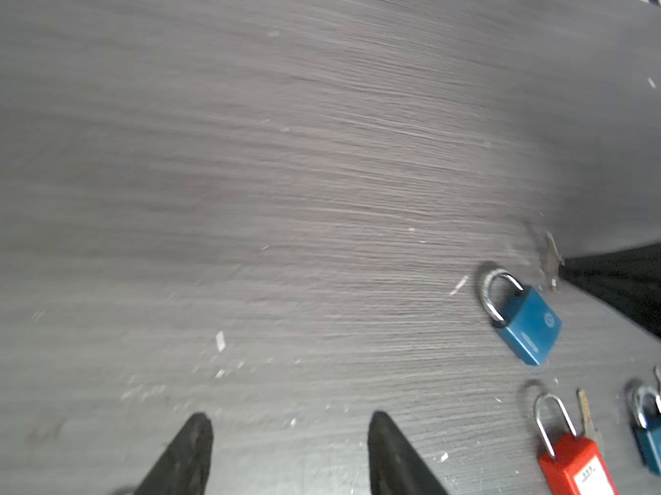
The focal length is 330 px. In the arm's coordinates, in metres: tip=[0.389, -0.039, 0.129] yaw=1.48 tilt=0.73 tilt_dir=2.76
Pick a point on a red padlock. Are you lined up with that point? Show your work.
Red padlock: pixel (574, 468)
Going straight down, the gripper lands at: (237, 377)
Offset right in the image ≈ 0.241 m
Offset up in the image ≈ -0.067 m
Image right, in the arm's axes = (cos(yaw), sin(yaw)) = (cos(1.48), sin(1.48)) = (0.091, 0.996)
Image up, in the arm's axes = (-sin(yaw), cos(yaw)) = (-0.996, 0.091)
Move = offset right × image right + offset up × image up = 0.241 × (0.091, 0.996) + (-0.067) × (-0.996, 0.091) = (0.089, 0.234) m
Goal = tip + move = (0.389, -0.039) + (0.089, 0.234) = (0.478, 0.195) m
Distance to move = √(0.089² + 0.234²) = 0.250 m
Lined up (within 0.02 m)? 0.250 ≥ 0.02, so no
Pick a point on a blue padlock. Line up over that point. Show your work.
Blue padlock: pixel (528, 324)
Going straight down, the gripper lands at: (237, 377)
Offset right in the image ≈ 0.220 m
Offset up in the image ≈ 0.028 m
Image right, in the arm's axes = (cos(yaw), sin(yaw)) = (cos(1.48), sin(1.48)) = (0.091, 0.996)
Image up, in the arm's axes = (-sin(yaw), cos(yaw)) = (-0.996, 0.091)
Move = offset right × image right + offset up × image up = 0.220 × (0.091, 0.996) + 0.028 × (-0.996, 0.091) = (-0.008, 0.222) m
Goal = tip + move = (0.389, -0.039) + (-0.008, 0.222) = (0.381, 0.183) m
Distance to move = √((-0.008)² + 0.222²) = 0.222 m
Already lined up (within 0.02 m)? 0.222 ≥ 0.02, so no
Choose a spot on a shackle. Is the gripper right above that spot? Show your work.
Shackle: pixel (544, 397)
Going straight down, the gripper lands at: (237, 377)
Offset right in the image ≈ 0.244 m
Offset up in the image ≈ -0.026 m
Image right, in the arm's axes = (cos(yaw), sin(yaw)) = (cos(1.48), sin(1.48)) = (0.091, 0.996)
Image up, in the arm's axes = (-sin(yaw), cos(yaw)) = (-0.996, 0.091)
Move = offset right × image right + offset up × image up = 0.244 × (0.091, 0.996) + (-0.026) × (-0.996, 0.091) = (0.048, 0.241) m
Goal = tip + move = (0.389, -0.039) + (0.048, 0.241) = (0.437, 0.202) m
Distance to move = √(0.048² + 0.241²) = 0.246 m
Lined up (within 0.02 m)? 0.246 ≥ 0.02, so no
